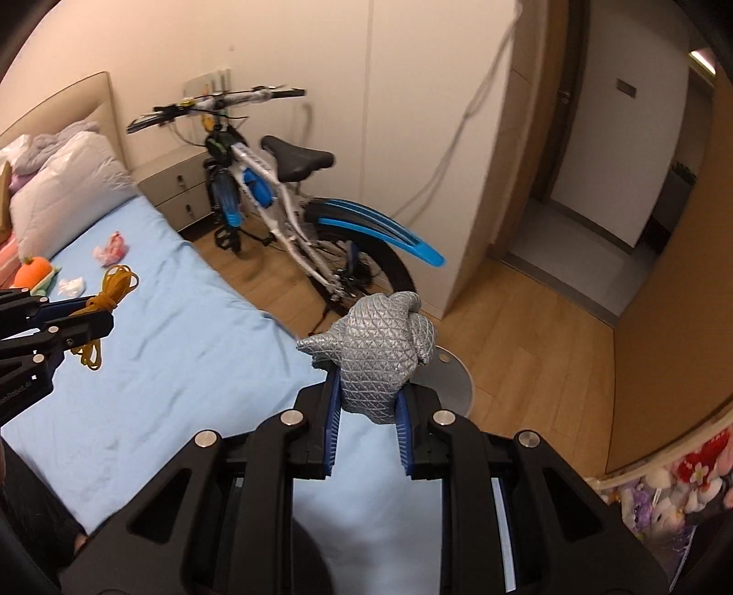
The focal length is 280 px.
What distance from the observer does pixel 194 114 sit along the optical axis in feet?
1.93

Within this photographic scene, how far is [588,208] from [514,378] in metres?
1.82

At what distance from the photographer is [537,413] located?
75.2cm

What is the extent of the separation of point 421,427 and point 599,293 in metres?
1.73

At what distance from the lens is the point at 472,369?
0.88 metres

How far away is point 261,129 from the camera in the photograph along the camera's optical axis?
100.7 centimetres

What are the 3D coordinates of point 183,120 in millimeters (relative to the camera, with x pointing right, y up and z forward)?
(-1048, 998, 1135)

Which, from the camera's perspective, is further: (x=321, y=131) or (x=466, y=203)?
(x=321, y=131)

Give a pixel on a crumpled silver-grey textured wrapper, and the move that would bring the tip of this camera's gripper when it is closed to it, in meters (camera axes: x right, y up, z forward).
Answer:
(380, 348), offset (0.004, 0.018, -0.035)

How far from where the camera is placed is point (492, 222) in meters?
1.05

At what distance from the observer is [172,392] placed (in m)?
0.28

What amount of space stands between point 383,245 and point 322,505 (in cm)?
55.5

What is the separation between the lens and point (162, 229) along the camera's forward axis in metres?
0.56

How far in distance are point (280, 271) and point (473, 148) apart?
90.1 cm

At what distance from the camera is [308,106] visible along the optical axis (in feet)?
2.66

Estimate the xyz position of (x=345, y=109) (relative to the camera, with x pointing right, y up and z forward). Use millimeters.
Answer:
(-65, 579, 744)

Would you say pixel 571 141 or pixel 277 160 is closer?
pixel 277 160

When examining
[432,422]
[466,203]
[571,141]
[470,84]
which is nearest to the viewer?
[432,422]
